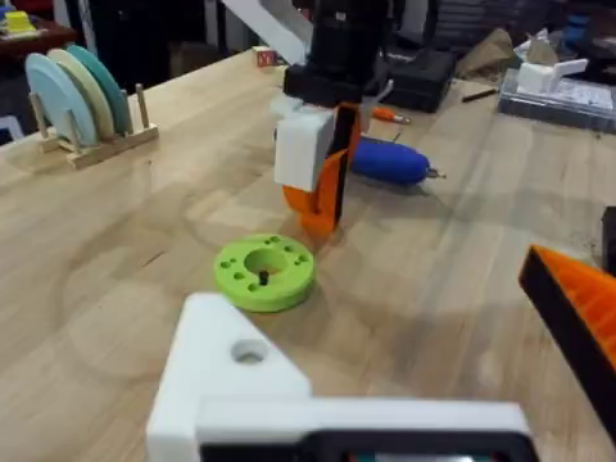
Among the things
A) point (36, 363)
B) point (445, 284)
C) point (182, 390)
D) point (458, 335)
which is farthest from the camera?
point (445, 284)

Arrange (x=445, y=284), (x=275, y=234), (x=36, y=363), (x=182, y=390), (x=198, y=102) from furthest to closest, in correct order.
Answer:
(x=198, y=102)
(x=275, y=234)
(x=445, y=284)
(x=36, y=363)
(x=182, y=390)

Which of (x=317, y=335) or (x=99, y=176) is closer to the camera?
(x=317, y=335)

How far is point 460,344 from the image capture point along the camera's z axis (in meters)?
0.375

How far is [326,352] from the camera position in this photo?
1.184 ft

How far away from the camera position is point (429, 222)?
51.2cm

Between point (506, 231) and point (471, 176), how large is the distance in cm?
12.2

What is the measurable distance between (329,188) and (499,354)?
20.3 cm

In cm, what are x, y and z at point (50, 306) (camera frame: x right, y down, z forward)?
(-21.2, 6.2, 38.5)

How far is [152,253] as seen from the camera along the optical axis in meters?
0.446

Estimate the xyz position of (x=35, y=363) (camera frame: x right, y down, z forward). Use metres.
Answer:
(-0.198, 0.096, 0.338)

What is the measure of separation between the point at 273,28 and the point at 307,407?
13.97 inches

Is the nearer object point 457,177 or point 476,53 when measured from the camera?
point 457,177

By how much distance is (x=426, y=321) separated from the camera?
394 mm

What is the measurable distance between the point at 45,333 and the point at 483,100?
0.776 meters

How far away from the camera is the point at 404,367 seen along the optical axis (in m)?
0.353

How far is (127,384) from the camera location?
0.328m

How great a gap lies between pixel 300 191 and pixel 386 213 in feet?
0.405

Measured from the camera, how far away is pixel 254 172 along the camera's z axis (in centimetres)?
58.2

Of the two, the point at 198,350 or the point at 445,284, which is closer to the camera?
the point at 198,350

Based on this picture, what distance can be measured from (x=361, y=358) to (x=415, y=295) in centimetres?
9.1

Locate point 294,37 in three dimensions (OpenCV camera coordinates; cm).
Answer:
(-1.1, -16.1, 39.2)

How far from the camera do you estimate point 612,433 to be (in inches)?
6.52
